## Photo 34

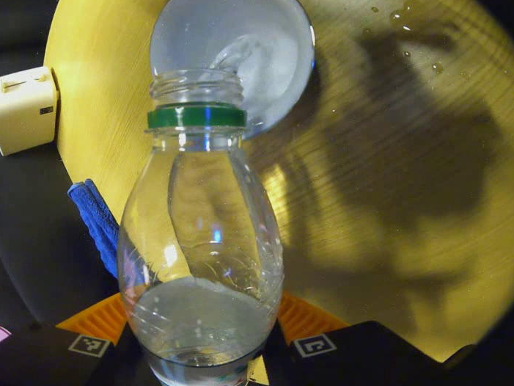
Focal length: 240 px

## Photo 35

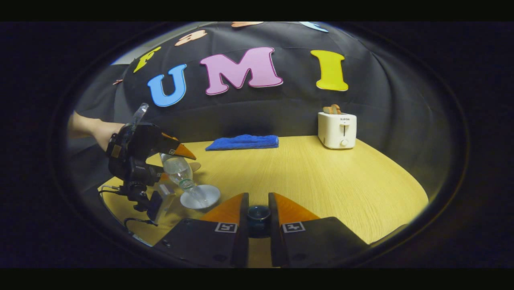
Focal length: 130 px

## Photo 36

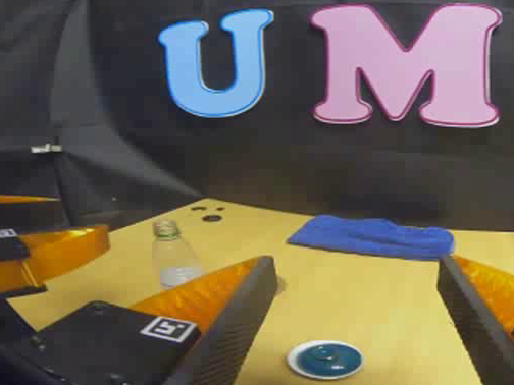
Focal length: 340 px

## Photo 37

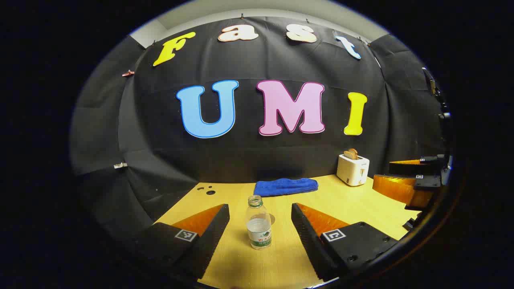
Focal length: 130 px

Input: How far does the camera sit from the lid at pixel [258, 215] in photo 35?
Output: about 9.9 cm
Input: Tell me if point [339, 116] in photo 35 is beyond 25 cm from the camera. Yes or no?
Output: yes
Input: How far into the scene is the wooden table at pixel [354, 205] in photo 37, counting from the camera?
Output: about 39.5 cm
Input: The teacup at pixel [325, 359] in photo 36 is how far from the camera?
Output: about 38.5 cm
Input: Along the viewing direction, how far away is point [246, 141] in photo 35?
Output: about 63.7 cm
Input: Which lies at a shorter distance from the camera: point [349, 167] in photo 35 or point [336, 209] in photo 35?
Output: point [336, 209] in photo 35
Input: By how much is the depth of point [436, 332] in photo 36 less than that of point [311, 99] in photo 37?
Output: 18.8 cm
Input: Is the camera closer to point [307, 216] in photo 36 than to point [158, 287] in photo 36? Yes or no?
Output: no
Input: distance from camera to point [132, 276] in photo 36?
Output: about 68.9 cm
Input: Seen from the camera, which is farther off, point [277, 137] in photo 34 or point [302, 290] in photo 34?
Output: point [302, 290] in photo 34
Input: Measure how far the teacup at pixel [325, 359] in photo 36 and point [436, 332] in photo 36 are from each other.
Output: about 17.4 cm
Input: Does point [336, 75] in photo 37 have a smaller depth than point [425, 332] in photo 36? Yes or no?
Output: no
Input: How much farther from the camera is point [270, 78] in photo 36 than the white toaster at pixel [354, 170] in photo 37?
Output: 20.6 cm
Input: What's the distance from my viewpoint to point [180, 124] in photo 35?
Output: about 71.6 cm
